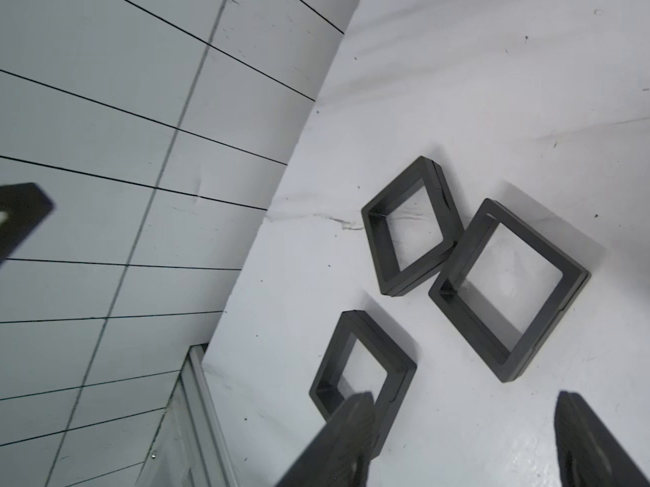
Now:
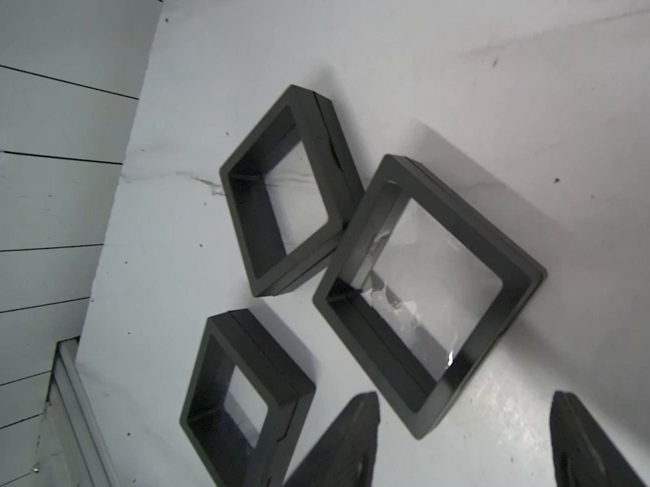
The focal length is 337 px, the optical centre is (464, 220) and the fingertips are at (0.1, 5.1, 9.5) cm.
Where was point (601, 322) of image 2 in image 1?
[628, 304]
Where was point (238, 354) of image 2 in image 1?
[366, 337]
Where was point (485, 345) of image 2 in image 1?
[549, 319]
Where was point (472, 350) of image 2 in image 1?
[539, 323]
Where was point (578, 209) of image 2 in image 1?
[610, 233]
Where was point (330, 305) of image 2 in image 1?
[441, 297]
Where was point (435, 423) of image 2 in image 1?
[513, 373]
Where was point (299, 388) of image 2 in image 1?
[406, 363]
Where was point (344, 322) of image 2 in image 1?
[451, 308]
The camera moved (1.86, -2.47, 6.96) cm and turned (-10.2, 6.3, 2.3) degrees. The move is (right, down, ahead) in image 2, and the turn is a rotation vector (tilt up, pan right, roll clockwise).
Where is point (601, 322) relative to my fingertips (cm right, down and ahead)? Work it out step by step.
Match in image 1: (628, 304)
Lens distortion: small
Corrected for the turn = (628, 304) rotated by (10.2, -6.3, -2.3) degrees = (583, 235)
Shift in y = 235 - 322 = -87 px
Pixels from centre = 235 - 220 = 15 px
Depth = (focal length * move down - pixels from centre * move ahead) / shift = (337 * (-2.47) - 15 * 6.96) / (-87) = (-832.39 - 104.4) / (-87) = -936.79 / (-87) = 10.8 cm
Right of the camera: about 4.4 cm
Down from the camera: about 3.1 cm
From the fingertips = (right, down, depth) - fingertips = (4.4, 3.1, 10.8) - (0.1, 5.1, 9.5) = (4.3, -2.0, 1.3) cm
Is that point where the fingertips would close? no
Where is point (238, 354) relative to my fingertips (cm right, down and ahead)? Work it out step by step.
Match in image 1: (366, 337)
Lens distortion: small
Corrected for the turn = (366, 337) rotated by (10.2, -6.3, -2.3) degrees = (333, 281)
Shift in x = 333 - 238 = 95 px
Pixels from centre = 333 - 464 = -131 px
Depth = (focal length * move right - pixels from centre * move ahead) / shift = (337 * 1.86 - (-131) * 6.96) / 95 = (626.82 - (-911.76)) / 95 = 1538.58 / 95 = 16.2 cm
Right of the camera: about -10.9 cm
Down from the camera: about 6.0 cm
From the fingertips = (right, down, depth) - fingertips = (-10.9, 6.0, 16.2) - (0.1, 5.1, 9.5) = (-11.0, 0.9, 6.7) cm
Is that point where the fingertips would close? no
